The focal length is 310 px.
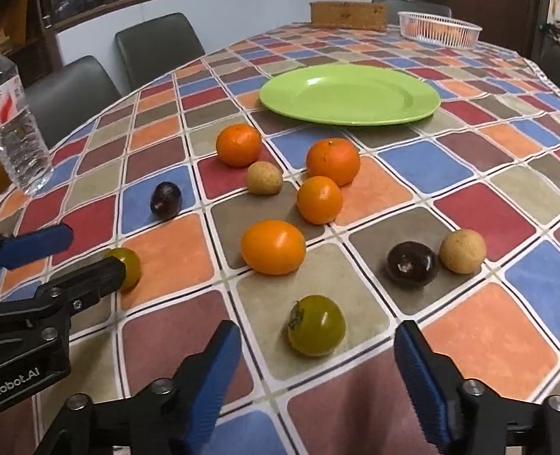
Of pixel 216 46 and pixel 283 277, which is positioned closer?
pixel 283 277

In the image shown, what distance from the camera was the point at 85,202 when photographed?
0.27 metres

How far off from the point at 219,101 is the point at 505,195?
0.36 meters

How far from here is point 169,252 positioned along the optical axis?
203mm

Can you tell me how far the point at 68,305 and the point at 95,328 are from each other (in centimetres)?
6.5

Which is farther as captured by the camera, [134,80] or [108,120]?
[134,80]

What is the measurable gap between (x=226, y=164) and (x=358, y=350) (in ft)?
0.65

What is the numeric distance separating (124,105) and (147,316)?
1.545 ft

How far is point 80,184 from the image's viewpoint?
0.30 meters

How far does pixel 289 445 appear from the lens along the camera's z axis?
0.11 meters

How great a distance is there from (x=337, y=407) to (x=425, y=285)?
0.09 meters

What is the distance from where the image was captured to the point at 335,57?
0.53m

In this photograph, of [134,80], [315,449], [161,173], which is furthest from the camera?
[134,80]

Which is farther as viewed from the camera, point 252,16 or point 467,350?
point 252,16

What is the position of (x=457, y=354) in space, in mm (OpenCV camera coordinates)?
(87, 64, 128)

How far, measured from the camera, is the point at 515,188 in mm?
214

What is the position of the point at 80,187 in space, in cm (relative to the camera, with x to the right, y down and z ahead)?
(-22.3, -4.6, 29.4)

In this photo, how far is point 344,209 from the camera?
21.4cm

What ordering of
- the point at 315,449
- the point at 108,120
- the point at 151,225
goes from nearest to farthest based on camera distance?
the point at 315,449 < the point at 151,225 < the point at 108,120

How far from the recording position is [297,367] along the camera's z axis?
0.452 feet

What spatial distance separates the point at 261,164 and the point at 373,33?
0.82 m

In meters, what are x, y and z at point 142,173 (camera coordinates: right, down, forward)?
(-0.138, -0.054, 0.286)

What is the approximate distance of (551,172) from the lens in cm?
22.9
